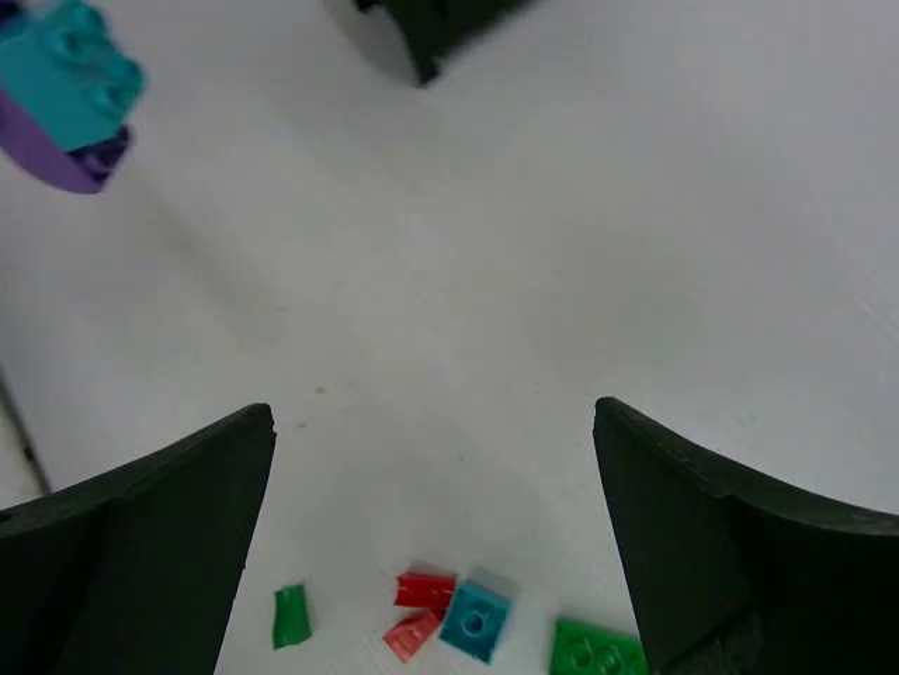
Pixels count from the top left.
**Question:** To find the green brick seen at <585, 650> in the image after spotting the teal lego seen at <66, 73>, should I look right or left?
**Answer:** right

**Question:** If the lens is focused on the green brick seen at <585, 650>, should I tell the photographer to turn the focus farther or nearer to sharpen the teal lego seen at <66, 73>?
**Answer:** nearer

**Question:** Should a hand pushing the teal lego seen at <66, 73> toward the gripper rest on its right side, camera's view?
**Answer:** no

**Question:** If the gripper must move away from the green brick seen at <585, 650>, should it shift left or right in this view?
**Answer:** left

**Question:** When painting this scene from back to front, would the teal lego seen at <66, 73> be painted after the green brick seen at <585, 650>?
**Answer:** yes

